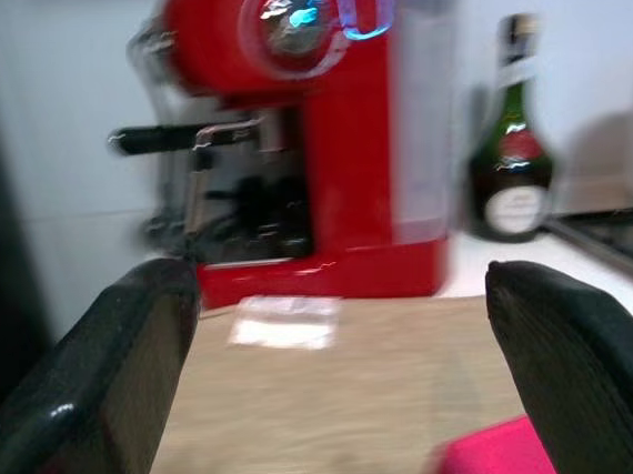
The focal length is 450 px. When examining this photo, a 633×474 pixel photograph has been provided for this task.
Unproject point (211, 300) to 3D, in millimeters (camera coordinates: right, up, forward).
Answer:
(-91, -55, 392)

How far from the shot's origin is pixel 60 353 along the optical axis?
0.062m

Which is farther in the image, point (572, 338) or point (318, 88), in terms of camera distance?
point (318, 88)

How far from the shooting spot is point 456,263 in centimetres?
47.0

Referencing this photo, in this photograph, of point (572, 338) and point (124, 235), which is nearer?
point (572, 338)

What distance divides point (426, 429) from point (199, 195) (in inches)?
10.37

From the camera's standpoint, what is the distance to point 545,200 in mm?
492

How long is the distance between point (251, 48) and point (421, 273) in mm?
231

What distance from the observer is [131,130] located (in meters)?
0.430

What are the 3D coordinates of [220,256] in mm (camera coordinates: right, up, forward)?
(-89, -19, 419)

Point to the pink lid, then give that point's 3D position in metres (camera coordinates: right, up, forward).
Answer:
(496,464), at (0.056, -0.071, 0.144)

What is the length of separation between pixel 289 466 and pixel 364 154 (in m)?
0.229

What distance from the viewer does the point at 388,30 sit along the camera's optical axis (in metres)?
0.328

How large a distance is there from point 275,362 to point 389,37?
250 millimetres

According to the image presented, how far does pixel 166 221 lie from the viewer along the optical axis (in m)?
0.418

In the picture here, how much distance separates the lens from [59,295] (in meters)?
0.617

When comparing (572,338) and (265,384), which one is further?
(265,384)

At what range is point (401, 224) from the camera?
38.3cm
